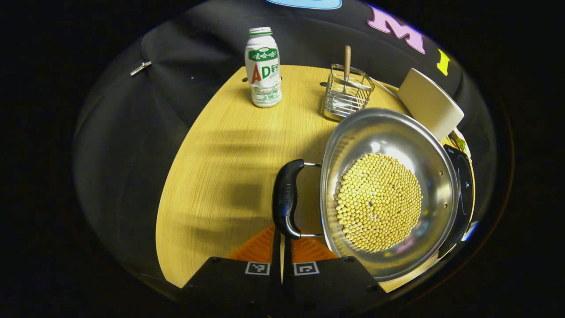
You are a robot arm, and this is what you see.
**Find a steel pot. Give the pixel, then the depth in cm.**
(379, 194), 18 cm

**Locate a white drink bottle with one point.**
(263, 66)

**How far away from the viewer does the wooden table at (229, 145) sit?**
22 cm

